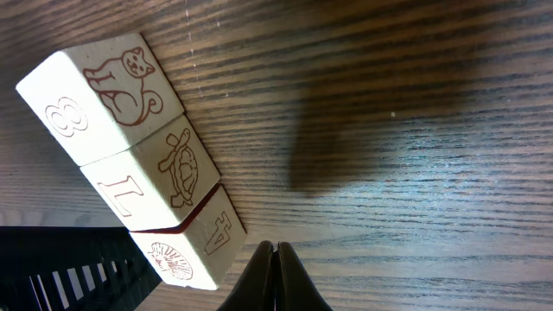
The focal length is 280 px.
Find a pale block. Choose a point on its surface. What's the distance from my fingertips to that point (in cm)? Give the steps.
Where the fingertips would meet: at (273, 257), depth ≈ 9.5 cm
Pale block: at (98, 94), depth ≈ 7.8 cm
Ahead = object depth - fingertip depth = 7.8 - 9.5 = -1.7 cm
Right of the fingertips ≈ -4.9 cm
Down from the fingertips ≈ -5.2 cm
Distance = sqrt(ahead^2 + right^2 + down^2) = sqrt((-1.7)^2 + (-4.9)^2 + (-5.2)^2) = 7.3 cm
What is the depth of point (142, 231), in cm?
10.6
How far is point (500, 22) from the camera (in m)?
0.062
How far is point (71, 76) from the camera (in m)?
0.076
